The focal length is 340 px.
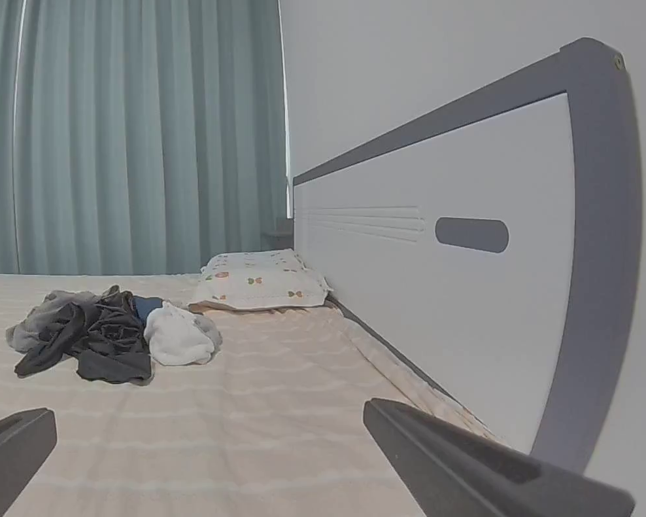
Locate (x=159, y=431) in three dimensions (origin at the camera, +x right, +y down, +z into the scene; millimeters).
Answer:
(-207, 244, 399)

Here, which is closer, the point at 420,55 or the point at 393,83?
the point at 420,55

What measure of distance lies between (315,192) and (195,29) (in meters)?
1.36

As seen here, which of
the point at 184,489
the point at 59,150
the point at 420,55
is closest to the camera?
the point at 184,489

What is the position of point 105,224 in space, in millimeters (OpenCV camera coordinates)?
(-1231, -191, 1663)

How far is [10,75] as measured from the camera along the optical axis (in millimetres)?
1318

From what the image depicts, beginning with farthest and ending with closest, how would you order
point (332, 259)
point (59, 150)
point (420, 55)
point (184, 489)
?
point (59, 150), point (332, 259), point (420, 55), point (184, 489)

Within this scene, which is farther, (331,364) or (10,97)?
(10,97)

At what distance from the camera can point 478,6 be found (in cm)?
39.1

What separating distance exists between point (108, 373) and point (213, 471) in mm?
310

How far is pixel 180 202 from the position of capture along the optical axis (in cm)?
177.9

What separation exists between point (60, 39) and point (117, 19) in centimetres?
39.5

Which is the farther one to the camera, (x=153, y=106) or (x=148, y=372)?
(x=153, y=106)

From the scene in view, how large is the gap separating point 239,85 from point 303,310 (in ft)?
4.76

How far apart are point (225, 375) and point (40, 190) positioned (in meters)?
1.84

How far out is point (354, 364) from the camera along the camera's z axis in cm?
67.8

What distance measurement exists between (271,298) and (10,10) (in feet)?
8.29

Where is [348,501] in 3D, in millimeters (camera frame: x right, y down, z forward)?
(43, 254, 329)

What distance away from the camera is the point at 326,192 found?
113.8 cm

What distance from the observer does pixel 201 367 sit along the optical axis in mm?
612

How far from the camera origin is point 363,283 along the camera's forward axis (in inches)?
33.62

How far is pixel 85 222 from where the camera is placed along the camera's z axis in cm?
162.4

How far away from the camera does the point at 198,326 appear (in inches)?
26.72
